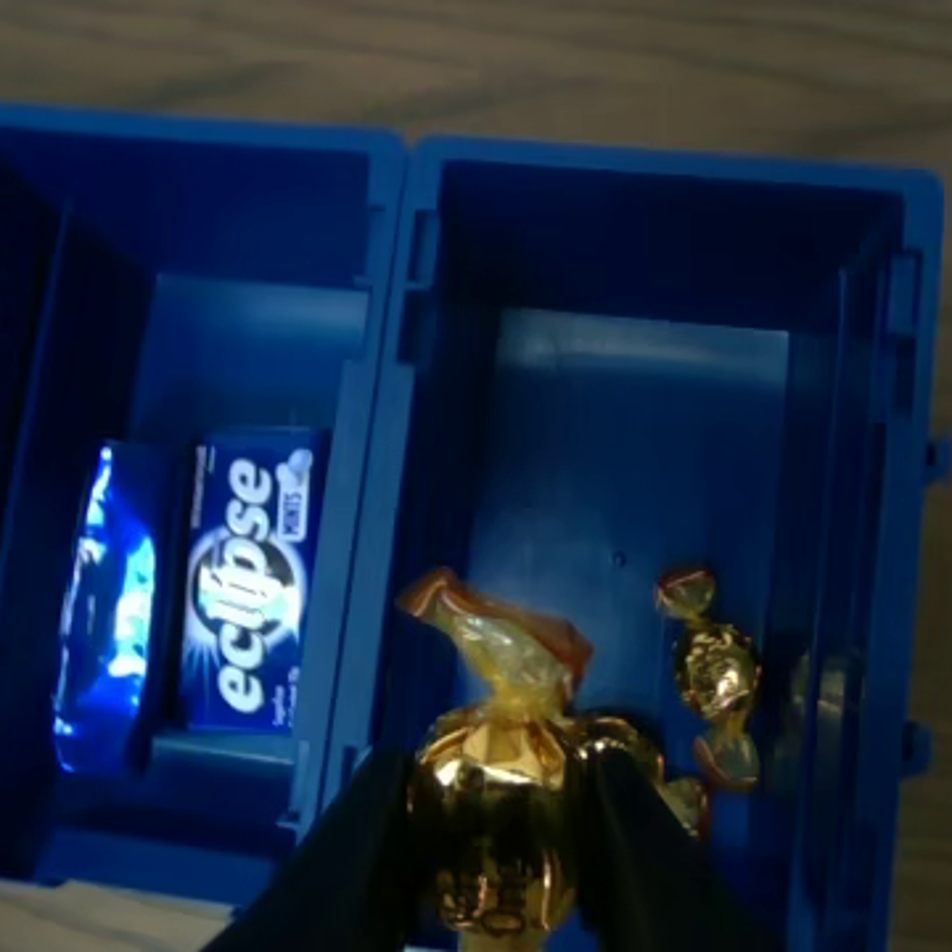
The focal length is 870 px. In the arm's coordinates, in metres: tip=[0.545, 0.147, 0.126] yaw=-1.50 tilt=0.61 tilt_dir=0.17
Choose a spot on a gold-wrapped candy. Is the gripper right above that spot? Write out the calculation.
Gold-wrapped candy: at (501, 749)
Spot straight below the gripper: (519, 750)
Gap right in the picture ~ -0.001 m
Gap up in the picture ~ 0.002 m
Picture right, in the arm's axes = (cos(yaw), sin(yaw)) = (cos(-1.50), sin(-1.50)) = (0.071, -0.997)
Picture up, in the arm's axes = (-sin(yaw), cos(yaw)) = (0.997, 0.071)
Move = gap right * picture right + gap up * picture up = -0.001 * (0.071, -0.997) + 0.002 * (0.997, 0.071) = (0.002, 0.001) m
New position = tip + move = (0.545, 0.147) + (0.002, 0.001) = (0.547, 0.148) m
Length of the move = sqrt(0.002**2 + 0.001**2) = 0.002 m
Lined up (within 0.02 m)? 0.002 < 0.02, so yes
